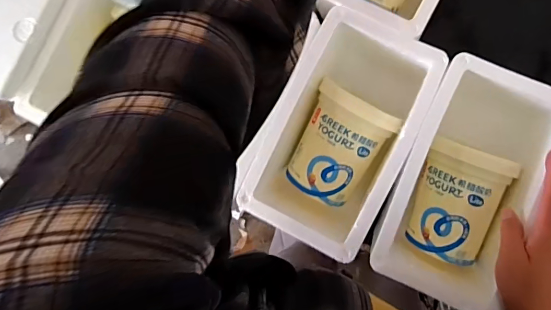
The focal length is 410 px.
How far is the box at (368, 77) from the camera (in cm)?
52.2
